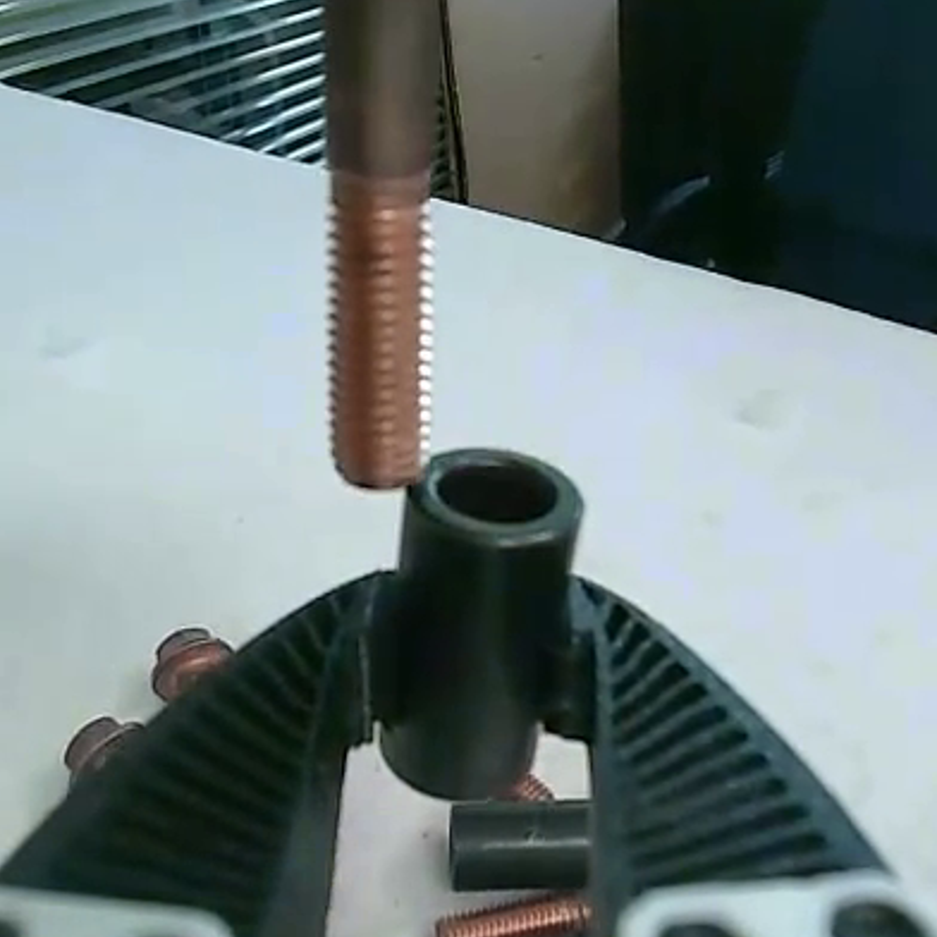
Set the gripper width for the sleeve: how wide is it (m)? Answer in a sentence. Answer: Measured across, the sleeve comes to 0.020 m.
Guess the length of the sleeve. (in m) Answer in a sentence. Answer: Measured end to end, the sleeve is approximately 0.042 m.
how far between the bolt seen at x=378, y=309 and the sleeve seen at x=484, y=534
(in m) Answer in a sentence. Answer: The straight-line distance between the bolt and the sleeve is 0.029 m.
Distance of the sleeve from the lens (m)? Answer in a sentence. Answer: Relative to the camera, the sleeve sits at a depth of 0.114 m.
